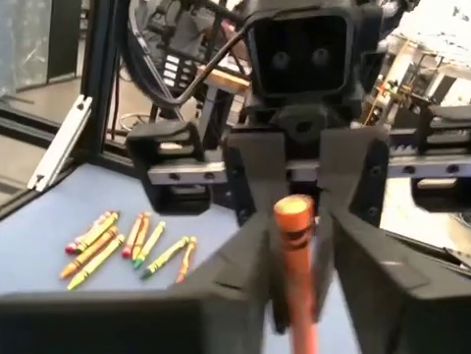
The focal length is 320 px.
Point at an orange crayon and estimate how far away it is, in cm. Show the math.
Position in the image: (107, 236)
Edge pixels: (61, 277), (117, 228)
Size in the image = sqrt((117 - 61)^2 + (277 - 228)^2) = 74 px
Actual size ≈ 8.6 cm
Depth = focal length * actual size / size in the image = 320 * 8.6 / 74 = 37.2 cm
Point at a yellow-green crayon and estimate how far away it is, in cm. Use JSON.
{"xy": [171, 252], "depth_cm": 38.7}
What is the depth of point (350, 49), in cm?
15.0
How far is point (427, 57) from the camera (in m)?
4.625
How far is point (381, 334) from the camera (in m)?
0.071
